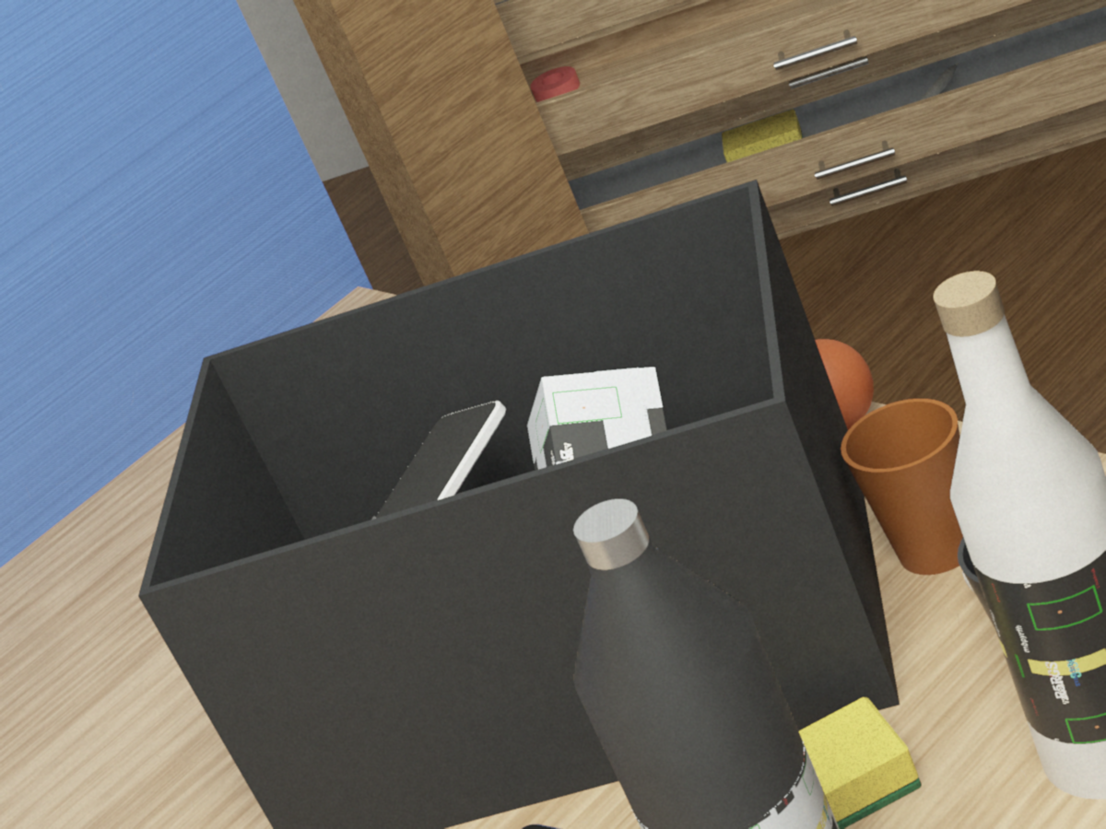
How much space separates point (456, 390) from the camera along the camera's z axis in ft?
5.06

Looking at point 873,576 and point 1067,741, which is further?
point 873,576

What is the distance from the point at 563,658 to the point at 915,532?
23.7 centimetres

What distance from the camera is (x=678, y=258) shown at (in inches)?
58.56

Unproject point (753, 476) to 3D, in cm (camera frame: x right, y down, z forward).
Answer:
(10.8, 3.4, 127.0)

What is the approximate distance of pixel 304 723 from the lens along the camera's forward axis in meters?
1.37

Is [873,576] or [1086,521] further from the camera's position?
[873,576]

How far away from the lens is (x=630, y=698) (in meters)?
1.05

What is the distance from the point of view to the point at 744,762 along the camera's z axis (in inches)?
42.08

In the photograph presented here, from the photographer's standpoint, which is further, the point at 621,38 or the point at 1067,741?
the point at 621,38

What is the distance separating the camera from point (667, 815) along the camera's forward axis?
3.560ft

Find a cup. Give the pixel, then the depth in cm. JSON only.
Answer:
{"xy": [912, 487], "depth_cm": 139.4}

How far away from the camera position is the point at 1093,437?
2.61 meters

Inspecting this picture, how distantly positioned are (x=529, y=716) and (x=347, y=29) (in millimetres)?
1491

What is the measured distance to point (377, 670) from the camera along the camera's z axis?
1345mm

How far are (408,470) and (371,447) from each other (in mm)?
87

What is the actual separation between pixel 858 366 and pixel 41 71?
2.271ft

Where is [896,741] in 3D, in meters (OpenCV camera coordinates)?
(0.187, 0.179, 1.282)
